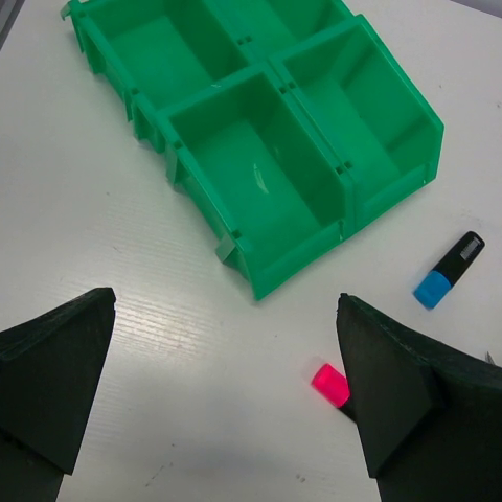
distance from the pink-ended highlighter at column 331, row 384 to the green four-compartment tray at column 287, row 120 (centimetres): 24.5
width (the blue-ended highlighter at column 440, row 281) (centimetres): 2.6
